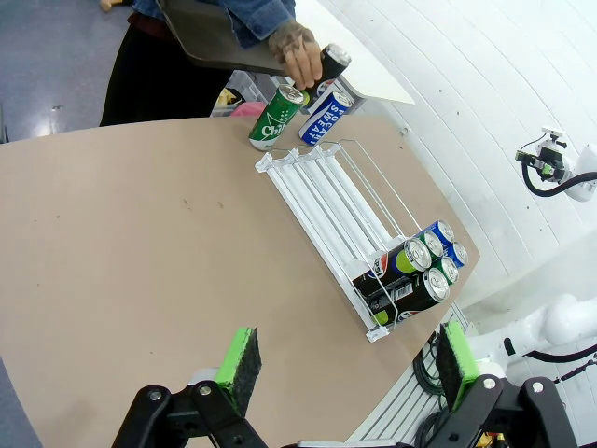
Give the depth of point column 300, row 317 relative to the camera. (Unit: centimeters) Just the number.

49.3

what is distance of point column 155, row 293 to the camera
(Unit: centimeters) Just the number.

38.5

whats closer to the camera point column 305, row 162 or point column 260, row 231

point column 260, row 231

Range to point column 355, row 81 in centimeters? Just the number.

118.3

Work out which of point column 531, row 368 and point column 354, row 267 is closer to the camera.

point column 354, row 267

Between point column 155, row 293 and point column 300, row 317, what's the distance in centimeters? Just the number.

21.6

